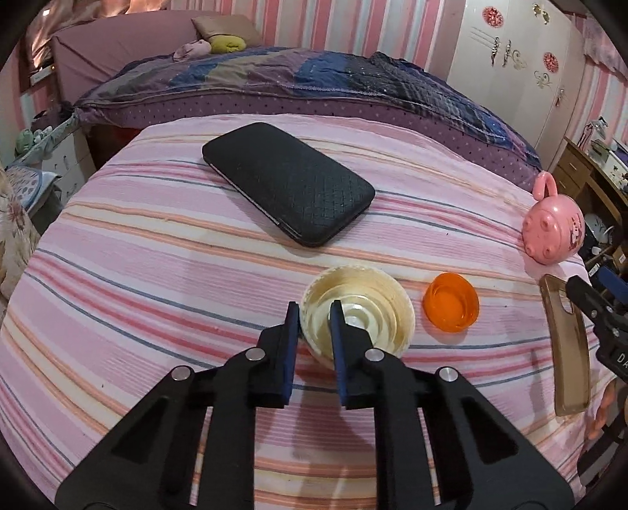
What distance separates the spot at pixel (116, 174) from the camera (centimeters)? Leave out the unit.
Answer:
18.6
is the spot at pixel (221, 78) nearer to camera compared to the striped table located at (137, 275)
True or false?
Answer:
False
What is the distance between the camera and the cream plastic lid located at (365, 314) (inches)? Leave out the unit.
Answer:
4.9
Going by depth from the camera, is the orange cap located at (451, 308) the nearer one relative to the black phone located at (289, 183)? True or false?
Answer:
True
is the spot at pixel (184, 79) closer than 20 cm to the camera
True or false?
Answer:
False
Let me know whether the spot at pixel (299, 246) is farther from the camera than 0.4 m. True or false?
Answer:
False
